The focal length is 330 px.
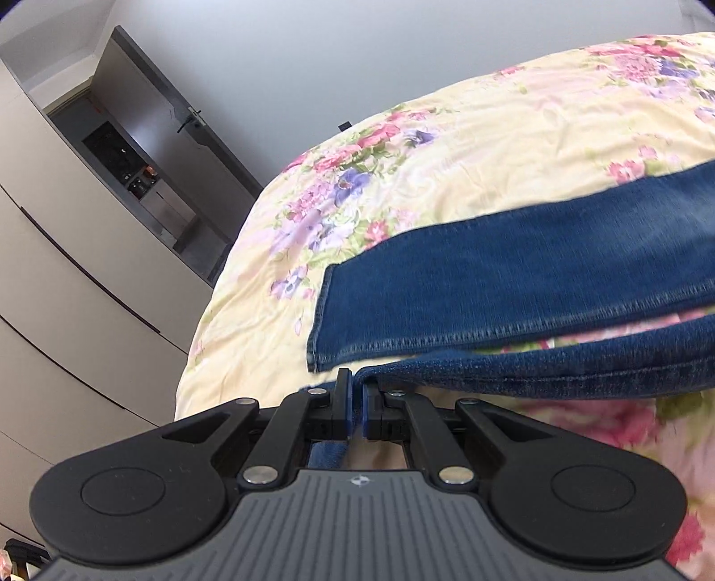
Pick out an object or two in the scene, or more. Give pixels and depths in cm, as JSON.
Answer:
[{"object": "bed", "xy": [447, 179], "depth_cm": 46.9}, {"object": "blue jeans", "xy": [514, 286], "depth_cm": 30.3}]

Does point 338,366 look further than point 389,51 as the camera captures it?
No

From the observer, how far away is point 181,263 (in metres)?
1.60

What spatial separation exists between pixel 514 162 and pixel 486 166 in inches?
1.76

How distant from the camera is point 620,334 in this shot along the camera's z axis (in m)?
0.22

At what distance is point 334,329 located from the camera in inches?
15.76

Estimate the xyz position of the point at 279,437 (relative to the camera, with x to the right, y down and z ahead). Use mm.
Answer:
(-20, 34, 75)

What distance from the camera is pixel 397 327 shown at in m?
0.35

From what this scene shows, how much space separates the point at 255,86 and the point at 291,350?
199.7 centimetres

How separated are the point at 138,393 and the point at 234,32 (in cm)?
204.4

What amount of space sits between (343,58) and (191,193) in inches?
61.13

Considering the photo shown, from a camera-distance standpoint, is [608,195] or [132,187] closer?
[608,195]

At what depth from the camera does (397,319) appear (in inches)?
13.83

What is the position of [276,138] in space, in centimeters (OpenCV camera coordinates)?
(-56.3, -109.0, 203.9)

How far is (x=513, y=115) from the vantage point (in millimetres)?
501

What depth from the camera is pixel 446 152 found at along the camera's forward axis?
0.53 m

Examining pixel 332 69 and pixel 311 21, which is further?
pixel 332 69

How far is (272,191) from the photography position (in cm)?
84.4
